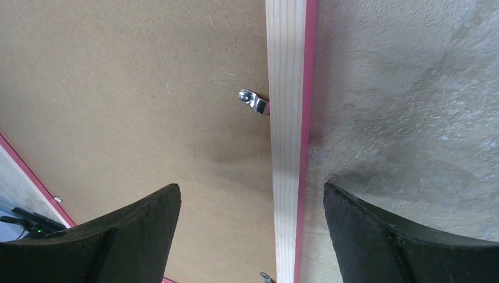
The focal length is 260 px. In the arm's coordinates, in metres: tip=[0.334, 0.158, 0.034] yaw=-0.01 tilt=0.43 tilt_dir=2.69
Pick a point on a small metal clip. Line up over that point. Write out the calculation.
Small metal clip: pixel (248, 96)
Where the gripper would land: (261, 172)
Error right in the image ≈ -0.006 m
Error up in the image ≈ 0.052 m
Image right, in the arm's axes = (cos(yaw), sin(yaw)) = (cos(-0.01), sin(-0.01)) = (1.000, -0.010)
Image up, in the arm's axes = (-sin(yaw), cos(yaw)) = (0.010, 1.000)
Move = error right × image right + error up × image up = -0.006 × (1.000, -0.010) + 0.052 × (0.010, 1.000) = (-0.005, 0.052) m
New position = tip + move = (0.334, 0.158) + (-0.005, 0.052) = (0.329, 0.210) m
Length of the move = √((-0.005)² + 0.052²) = 0.052 m
Lined up before the move (within 0.02 m)? 0.052 ≥ 0.02, so no
